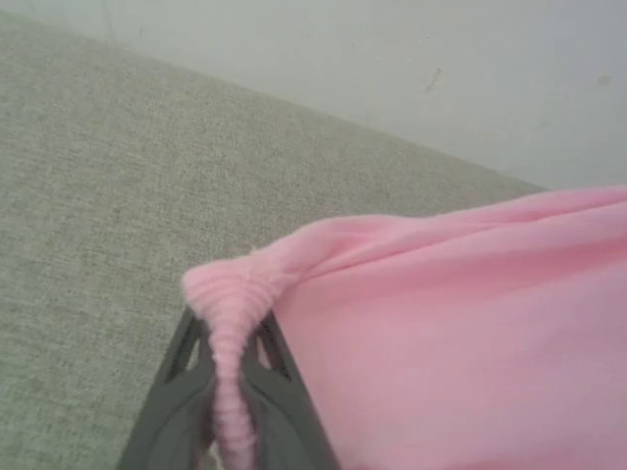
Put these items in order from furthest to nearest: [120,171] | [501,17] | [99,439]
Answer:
1. [501,17]
2. [120,171]
3. [99,439]

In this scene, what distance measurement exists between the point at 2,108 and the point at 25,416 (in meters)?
0.122

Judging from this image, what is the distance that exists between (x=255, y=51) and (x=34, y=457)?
359mm

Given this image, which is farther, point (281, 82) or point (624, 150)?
point (624, 150)

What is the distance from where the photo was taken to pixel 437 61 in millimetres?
400

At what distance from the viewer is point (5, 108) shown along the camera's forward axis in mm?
163

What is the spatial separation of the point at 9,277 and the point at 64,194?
3.7 cm

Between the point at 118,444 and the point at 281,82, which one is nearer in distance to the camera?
the point at 118,444

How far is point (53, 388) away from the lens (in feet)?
0.323

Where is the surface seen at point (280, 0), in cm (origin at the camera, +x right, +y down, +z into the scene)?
(-2.6, -17.6, 36.4)

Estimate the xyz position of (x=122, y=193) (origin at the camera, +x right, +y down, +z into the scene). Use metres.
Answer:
(-0.062, -0.013, 0.151)

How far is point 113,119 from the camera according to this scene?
7.22 inches

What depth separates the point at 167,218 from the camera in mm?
150

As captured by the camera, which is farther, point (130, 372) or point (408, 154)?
point (408, 154)

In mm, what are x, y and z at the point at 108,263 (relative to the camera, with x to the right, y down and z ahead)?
(-57, 8, 128)

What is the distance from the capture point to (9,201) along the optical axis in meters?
0.131

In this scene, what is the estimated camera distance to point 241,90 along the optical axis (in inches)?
9.83

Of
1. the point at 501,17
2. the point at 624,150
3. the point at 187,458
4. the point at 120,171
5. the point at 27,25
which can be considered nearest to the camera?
the point at 187,458

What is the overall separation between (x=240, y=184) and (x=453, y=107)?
0.302m

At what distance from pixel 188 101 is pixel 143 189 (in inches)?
3.05

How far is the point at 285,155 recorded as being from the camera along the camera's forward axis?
21.0 cm

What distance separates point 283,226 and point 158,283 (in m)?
0.053

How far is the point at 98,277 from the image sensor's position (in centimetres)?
12.4
